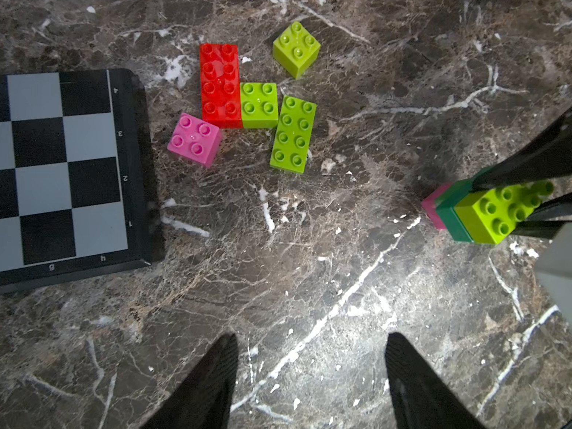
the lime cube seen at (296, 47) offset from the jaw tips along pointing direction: 7.6 in.
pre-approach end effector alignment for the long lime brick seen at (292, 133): Left 0.5 in and up 1.5 in.
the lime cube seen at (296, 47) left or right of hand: Left.
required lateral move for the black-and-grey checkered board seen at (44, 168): Left.
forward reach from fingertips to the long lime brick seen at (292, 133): 6.6 in.
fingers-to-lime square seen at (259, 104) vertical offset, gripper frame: Up 2.5 in.
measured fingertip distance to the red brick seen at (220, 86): 7.8 in.
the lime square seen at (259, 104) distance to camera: 8.4 in.
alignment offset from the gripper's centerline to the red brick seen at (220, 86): Left 2.9 in and up 3.0 in.
